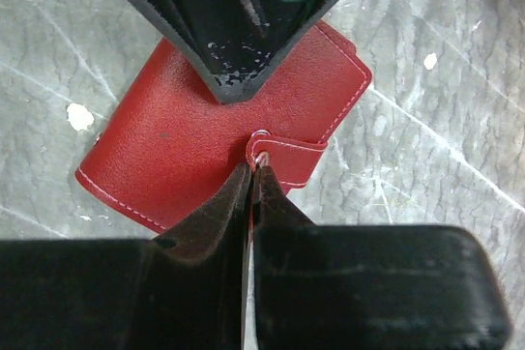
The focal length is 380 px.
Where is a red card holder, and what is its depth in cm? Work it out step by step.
Location: (170, 145)
Edge pixels: (144, 67), (310, 174)
Apparent size = √((310 − 144)² + (174 − 67)²) = 197 px
Real size ≈ 7.9 cm
Distance = focal length × real size / apparent size = 380 × 7.9 / 197 = 15.2 cm
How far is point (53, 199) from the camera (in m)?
0.154
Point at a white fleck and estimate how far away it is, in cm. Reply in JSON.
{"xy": [80, 118], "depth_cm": 15.0}
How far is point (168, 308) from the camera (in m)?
0.038
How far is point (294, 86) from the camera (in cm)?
15.1
